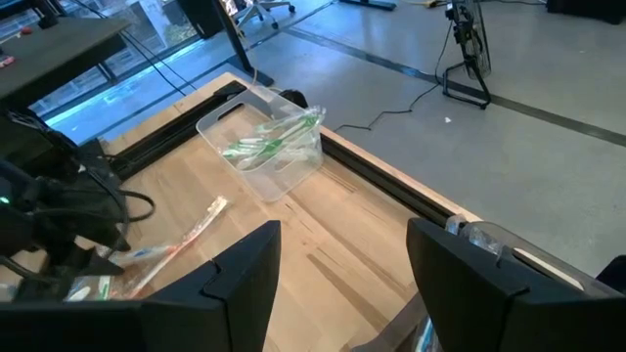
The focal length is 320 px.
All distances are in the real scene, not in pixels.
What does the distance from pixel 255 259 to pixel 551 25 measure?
2.82 meters

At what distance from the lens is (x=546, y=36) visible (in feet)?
6.81

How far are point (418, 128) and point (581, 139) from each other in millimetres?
747

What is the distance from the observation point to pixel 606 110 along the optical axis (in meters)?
1.54

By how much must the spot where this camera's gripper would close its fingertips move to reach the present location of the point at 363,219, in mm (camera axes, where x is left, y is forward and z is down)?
(-49, 315, 41)

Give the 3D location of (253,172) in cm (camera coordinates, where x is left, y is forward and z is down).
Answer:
(9.8, 47.7, -0.4)

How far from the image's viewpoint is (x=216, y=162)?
0.59 meters

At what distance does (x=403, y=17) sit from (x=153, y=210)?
9.437 feet

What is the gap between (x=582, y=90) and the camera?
1.67 m

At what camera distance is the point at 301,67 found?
259.0cm

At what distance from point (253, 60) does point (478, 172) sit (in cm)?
226.7

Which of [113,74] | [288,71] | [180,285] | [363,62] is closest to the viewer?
[180,285]

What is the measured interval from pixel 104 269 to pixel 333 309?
0.931 ft

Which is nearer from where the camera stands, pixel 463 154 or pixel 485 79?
pixel 463 154

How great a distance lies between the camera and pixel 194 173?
57.9cm

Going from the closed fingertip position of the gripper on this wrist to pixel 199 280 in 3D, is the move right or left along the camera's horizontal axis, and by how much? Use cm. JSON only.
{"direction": "left", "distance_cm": 3.5}

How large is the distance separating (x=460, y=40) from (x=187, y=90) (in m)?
2.27

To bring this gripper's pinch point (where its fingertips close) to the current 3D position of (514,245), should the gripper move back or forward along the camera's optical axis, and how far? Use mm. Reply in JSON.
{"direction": "forward", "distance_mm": 171}

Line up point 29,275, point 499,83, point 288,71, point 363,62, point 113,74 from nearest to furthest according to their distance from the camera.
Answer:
point 29,275 < point 499,83 < point 363,62 < point 288,71 < point 113,74

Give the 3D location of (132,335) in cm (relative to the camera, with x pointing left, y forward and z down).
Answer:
(2.1, 3.5, 1.8)

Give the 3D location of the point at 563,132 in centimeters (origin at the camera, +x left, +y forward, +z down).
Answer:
(-118.6, 151.3, -20.8)

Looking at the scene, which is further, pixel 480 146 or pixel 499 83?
pixel 499 83

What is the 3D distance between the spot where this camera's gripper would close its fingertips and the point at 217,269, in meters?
0.05

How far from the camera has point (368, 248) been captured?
394 millimetres

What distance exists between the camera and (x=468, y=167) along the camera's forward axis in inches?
59.41

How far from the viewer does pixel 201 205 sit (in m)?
0.52
